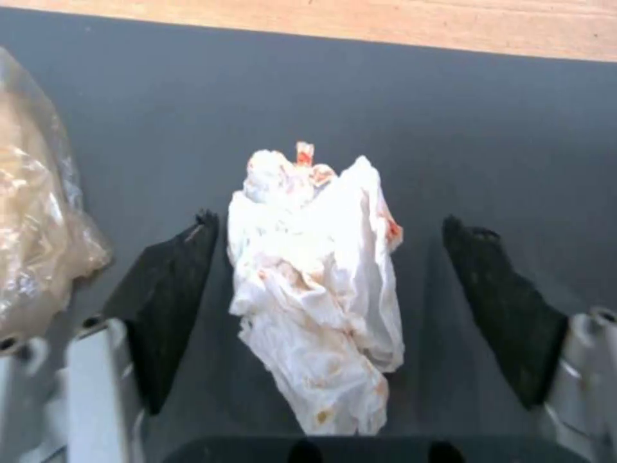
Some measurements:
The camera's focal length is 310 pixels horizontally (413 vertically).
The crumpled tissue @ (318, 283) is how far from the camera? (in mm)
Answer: 92 mm.
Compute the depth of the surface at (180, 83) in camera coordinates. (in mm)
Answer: 148 mm.
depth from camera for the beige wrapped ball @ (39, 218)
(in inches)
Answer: 3.2 in.
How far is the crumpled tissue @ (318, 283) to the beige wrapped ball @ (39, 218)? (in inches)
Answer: 2.9 in.
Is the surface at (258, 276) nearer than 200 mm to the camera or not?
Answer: Yes.
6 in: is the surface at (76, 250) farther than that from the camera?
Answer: No.
